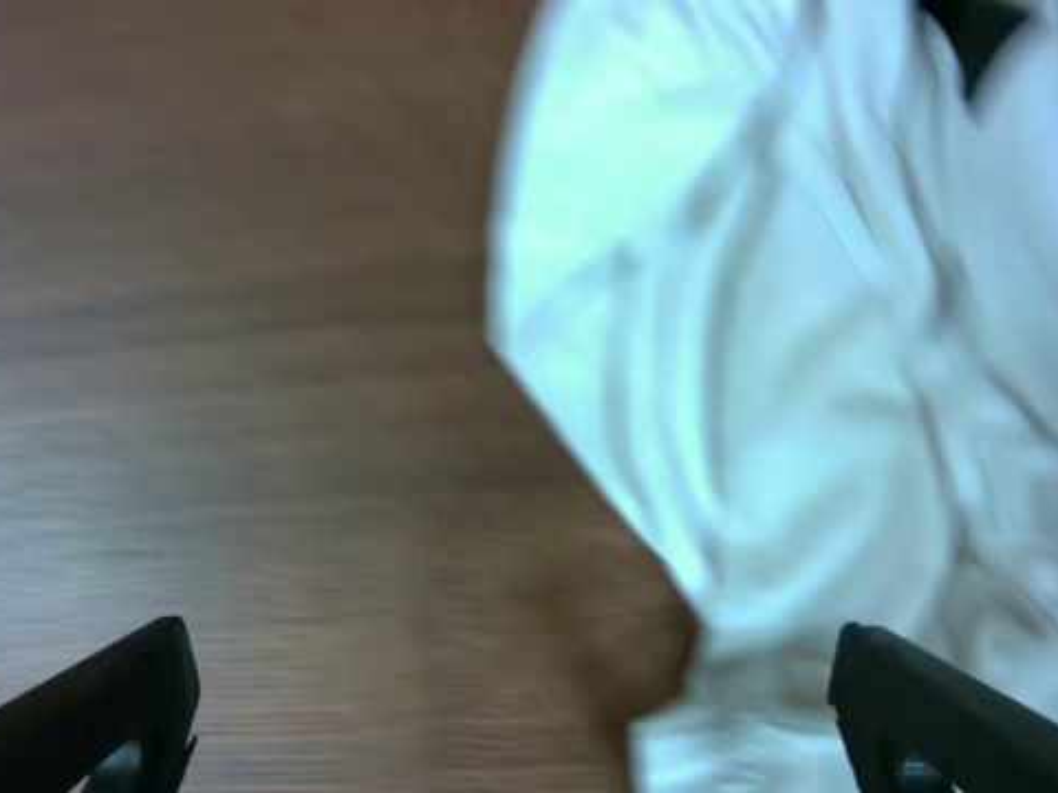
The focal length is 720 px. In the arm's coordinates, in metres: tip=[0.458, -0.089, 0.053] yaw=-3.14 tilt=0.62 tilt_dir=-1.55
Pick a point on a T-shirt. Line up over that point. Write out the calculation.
T-shirt: at (889, 331)
Spot straight below the gripper: (533, 608)
Gap right in the picture ~ 0.078 m
Gap up in the picture ~ 0.061 m
Picture right, in the arm's axes = (cos(yaw), sin(yaw)) = (cos(-3.14), sin(-3.14)) = (-1.000, -0.002)
Picture up, in the arm's axes = (-sin(yaw), cos(yaw)) = (0.002, -1.000)
Move = gap right * picture right + gap up * picture up = 0.078 * (-1.000, -0.002) + 0.061 * (0.002, -1.000) = (-0.078, -0.061) m
Target = tip + move = (0.458, -0.089) + (-0.078, -0.061) = (0.380, -0.150) m
Distance to move = sqrt((-0.078)**2 + (-0.061)**2) = 0.099 m
Lined up before the move (within 0.02 m)? 0.099 >= 0.02, so no
